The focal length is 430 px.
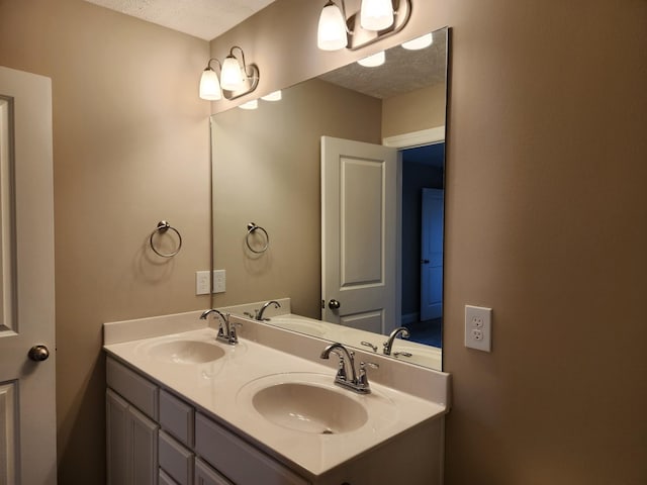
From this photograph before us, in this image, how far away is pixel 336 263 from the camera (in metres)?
1.68

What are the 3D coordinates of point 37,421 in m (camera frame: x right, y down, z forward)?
(-1.07, 0.67, 1.61)

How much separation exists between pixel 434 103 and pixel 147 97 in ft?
4.43

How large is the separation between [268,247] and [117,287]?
0.69 metres

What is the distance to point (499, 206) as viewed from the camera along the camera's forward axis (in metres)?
1.15

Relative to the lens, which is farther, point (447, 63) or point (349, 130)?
point (349, 130)

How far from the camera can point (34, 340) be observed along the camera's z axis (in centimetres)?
158

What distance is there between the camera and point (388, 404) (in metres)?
1.26

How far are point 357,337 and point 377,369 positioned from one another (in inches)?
6.6

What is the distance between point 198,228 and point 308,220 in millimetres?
665

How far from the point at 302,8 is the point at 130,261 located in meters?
1.31

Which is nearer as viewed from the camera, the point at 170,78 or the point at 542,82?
the point at 542,82

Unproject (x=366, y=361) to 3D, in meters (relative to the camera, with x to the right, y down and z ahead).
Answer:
(0.15, 0.40, 1.45)

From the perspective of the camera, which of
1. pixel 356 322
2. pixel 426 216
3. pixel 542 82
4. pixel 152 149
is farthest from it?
pixel 152 149

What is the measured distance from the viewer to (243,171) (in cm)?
209

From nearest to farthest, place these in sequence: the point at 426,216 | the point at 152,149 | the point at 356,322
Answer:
the point at 426,216 < the point at 356,322 < the point at 152,149

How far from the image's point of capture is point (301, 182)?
1.84 m

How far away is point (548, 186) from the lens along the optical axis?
1.06 meters

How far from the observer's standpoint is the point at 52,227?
1605mm

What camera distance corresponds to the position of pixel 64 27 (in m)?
1.74

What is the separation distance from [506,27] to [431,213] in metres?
0.53

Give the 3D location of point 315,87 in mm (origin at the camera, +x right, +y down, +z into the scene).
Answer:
(-30, -622, 1714)

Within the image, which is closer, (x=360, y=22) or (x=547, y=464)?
(x=547, y=464)
